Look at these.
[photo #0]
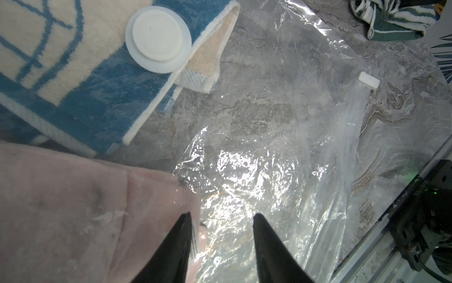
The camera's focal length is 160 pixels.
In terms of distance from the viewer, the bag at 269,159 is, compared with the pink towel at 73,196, farther.
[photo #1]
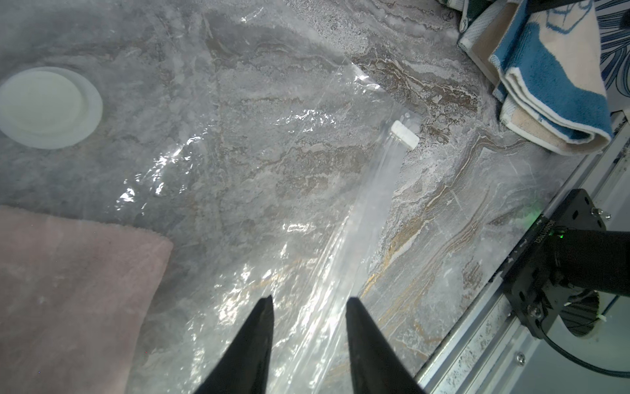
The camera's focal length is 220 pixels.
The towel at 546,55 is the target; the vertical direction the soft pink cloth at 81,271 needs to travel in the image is up.
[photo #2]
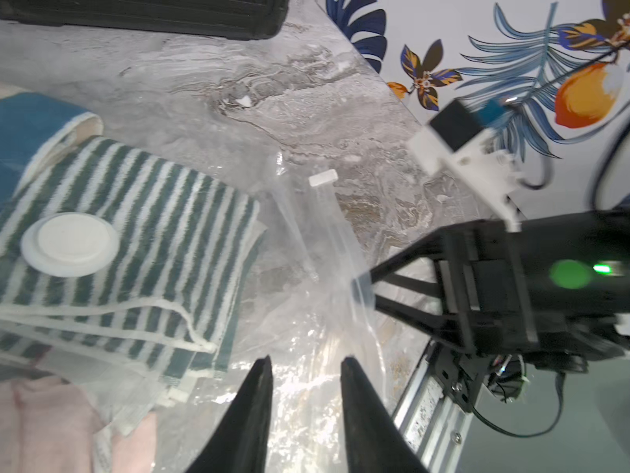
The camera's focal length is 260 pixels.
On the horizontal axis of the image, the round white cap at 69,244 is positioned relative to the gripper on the left.
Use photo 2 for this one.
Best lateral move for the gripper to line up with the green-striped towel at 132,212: left.
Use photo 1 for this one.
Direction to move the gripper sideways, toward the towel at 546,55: right.
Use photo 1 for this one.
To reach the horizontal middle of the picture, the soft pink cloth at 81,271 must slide right.
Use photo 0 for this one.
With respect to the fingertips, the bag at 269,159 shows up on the right side of the frame.
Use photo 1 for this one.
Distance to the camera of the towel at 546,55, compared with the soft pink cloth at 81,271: farther.
